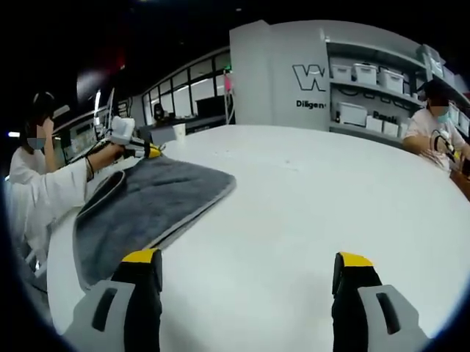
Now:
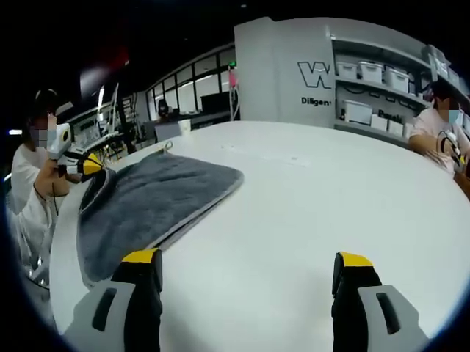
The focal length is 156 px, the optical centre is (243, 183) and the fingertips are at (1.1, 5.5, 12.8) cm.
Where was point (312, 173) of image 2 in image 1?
[306, 176]
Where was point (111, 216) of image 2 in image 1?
[107, 221]
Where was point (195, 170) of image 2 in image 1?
[189, 175]
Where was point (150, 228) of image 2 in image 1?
[144, 232]
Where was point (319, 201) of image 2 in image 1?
[312, 204]
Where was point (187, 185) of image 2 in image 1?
[181, 190]
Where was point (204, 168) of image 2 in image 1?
[197, 172]
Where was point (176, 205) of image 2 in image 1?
[170, 210]
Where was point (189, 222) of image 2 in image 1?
[182, 226]
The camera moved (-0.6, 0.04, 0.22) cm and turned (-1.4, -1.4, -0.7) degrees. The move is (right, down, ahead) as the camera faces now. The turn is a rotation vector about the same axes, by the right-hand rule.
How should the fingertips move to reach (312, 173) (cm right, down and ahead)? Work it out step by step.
Same point in image 1: (306, 176)
Lens distortion: small
Without the rotation = (306, 176) rotated by (1.4, 1.4, 0.7) degrees = (311, 173)
Parallax in x = 311 − 312 = -1 px, too small to triangulate
Depth by eye ≈ 29.5 cm
Right of the camera ≈ 14.0 cm
Down from the camera ≈ -2.0 cm
Offset = (right, down, depth) − fingertips = (14.0, -2.0, 29.5) − (1.1, 5.5, 12.8) = (12.9, -7.5, 16.7) cm
Would the fingertips close on that exact spot? no
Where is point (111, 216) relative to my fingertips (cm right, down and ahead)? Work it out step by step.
Same point in image 1: (107, 221)
Lens distortion: too large to triangulate
Depth by eye ≈ 19.2 cm
Right of the camera ≈ -22.8 cm
Down from the camera ≈ 5.8 cm
Offset = (right, down, depth) − fingertips = (-22.8, 5.8, 19.2) − (1.1, 5.5, 12.8) = (-23.9, 0.3, 6.4) cm
Would the fingertips close on that exact spot? no
